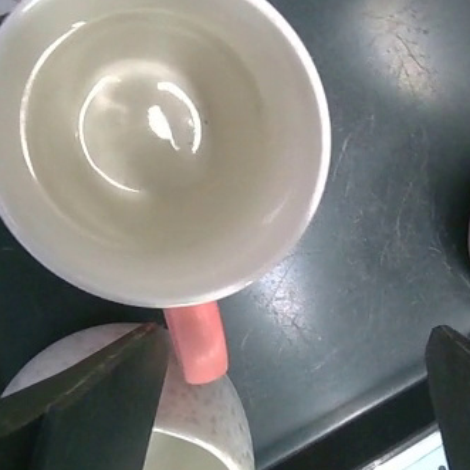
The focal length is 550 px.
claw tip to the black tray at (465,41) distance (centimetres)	18.4
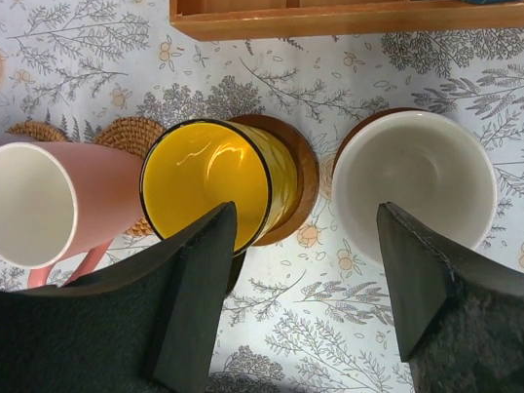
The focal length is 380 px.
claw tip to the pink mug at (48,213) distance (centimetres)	23.6
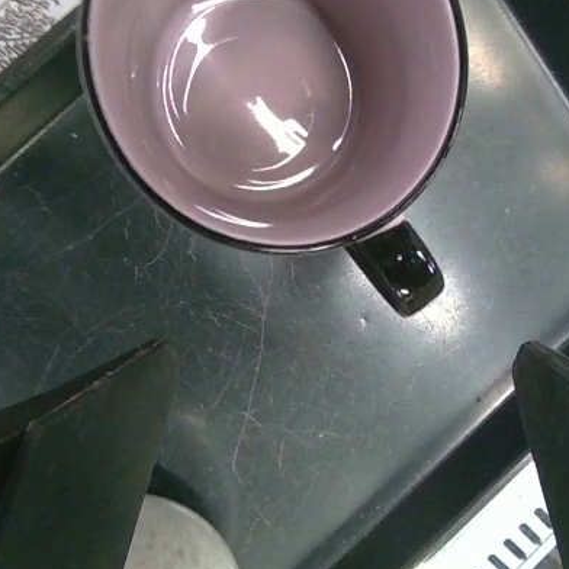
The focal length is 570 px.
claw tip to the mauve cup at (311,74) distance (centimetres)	7.9
